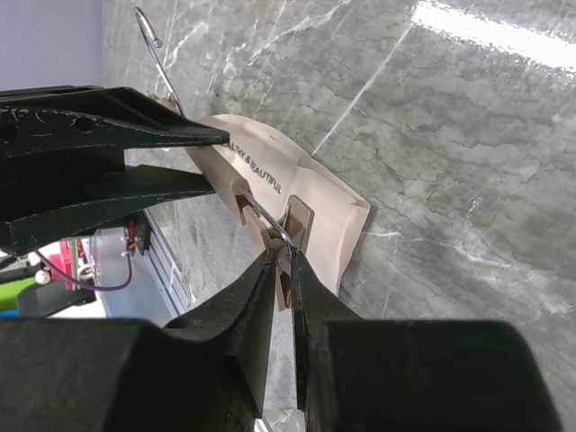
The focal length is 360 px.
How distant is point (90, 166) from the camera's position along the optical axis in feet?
0.662

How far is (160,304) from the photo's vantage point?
0.594 metres

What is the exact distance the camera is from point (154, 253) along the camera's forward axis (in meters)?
0.594

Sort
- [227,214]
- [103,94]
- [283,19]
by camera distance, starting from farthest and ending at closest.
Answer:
[227,214]
[283,19]
[103,94]

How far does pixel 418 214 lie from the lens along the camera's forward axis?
0.643 ft

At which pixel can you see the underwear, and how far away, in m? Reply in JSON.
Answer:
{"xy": [324, 202], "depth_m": 0.254}

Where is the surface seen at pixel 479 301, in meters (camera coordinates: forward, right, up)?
(0.175, 0.092, -0.044)

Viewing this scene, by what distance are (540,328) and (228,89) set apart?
1.003 ft

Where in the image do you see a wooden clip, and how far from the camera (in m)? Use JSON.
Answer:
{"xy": [297, 226], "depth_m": 0.172}

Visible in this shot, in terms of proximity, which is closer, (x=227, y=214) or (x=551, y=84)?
(x=551, y=84)

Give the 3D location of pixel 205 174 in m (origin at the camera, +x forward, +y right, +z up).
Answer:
(0.215, -0.054, 0.024)

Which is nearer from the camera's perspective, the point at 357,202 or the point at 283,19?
the point at 357,202

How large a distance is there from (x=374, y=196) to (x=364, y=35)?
97 millimetres

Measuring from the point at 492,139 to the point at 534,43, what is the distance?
0.133 ft

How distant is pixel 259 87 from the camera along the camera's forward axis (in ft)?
0.986

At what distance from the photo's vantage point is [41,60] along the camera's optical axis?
69.4 cm

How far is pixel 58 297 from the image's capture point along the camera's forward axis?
5.319 ft

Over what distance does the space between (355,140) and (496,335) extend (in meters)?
0.202

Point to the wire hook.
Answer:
(151, 36)

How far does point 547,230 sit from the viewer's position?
0.488 feet
